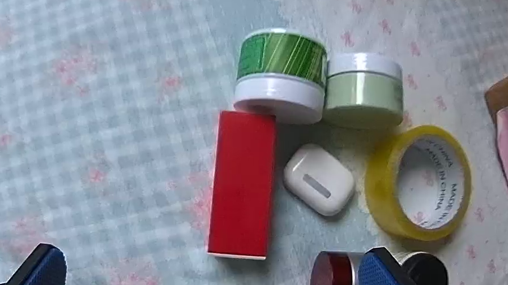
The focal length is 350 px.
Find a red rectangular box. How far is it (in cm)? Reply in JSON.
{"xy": [246, 137], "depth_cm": 24.7}
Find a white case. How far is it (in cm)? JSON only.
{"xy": [315, 177], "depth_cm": 26.6}
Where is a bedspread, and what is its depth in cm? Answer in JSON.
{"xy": [29, 80], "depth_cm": 28.9}
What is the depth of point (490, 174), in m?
0.282
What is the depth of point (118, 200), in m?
0.273
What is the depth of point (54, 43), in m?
0.297
